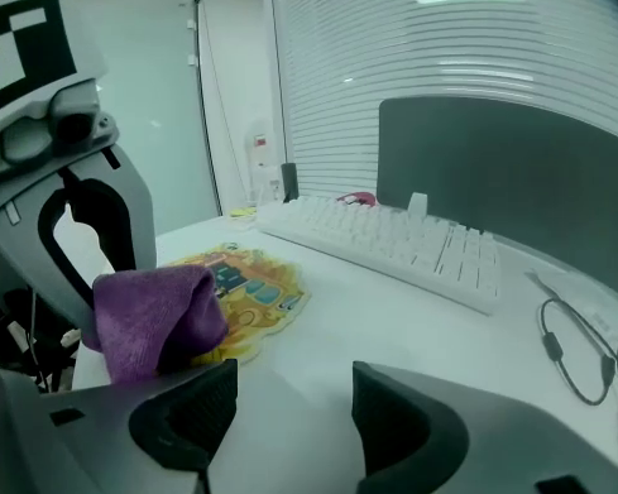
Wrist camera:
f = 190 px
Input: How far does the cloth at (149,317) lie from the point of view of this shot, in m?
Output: 0.059 m
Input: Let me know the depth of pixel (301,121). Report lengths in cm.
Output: 59.2 cm
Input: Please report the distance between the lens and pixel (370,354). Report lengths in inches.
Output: 4.7 in
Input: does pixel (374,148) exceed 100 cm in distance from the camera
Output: nope
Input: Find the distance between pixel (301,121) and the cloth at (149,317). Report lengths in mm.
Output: 699 mm
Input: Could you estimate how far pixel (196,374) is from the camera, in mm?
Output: 61 mm
